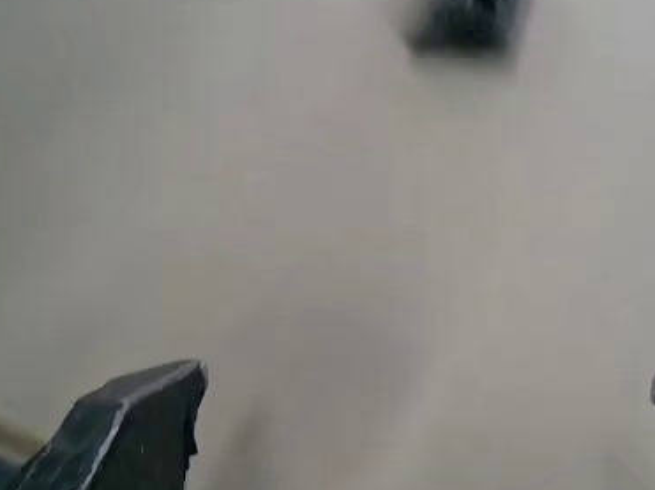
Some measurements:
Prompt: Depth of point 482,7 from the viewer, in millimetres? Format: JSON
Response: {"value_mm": 194}

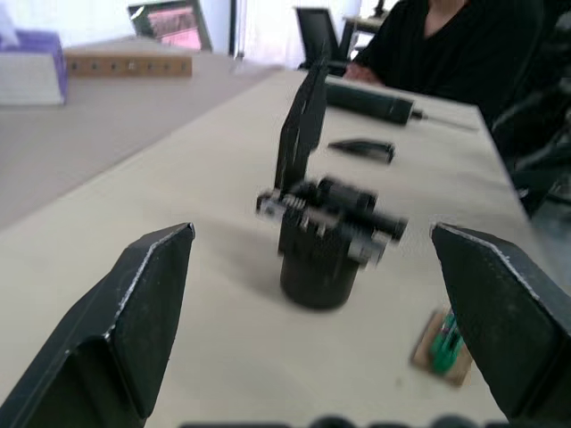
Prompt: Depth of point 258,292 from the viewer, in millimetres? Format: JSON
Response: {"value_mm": 222}

